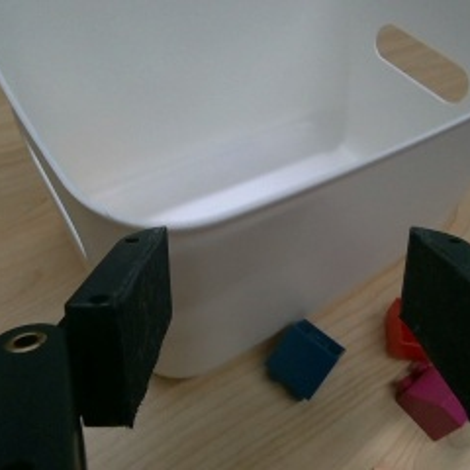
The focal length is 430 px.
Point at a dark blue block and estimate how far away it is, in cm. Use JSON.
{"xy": [304, 359], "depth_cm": 23.2}
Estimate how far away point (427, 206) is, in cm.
24.1
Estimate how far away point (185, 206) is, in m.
0.32
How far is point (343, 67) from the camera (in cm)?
34.6
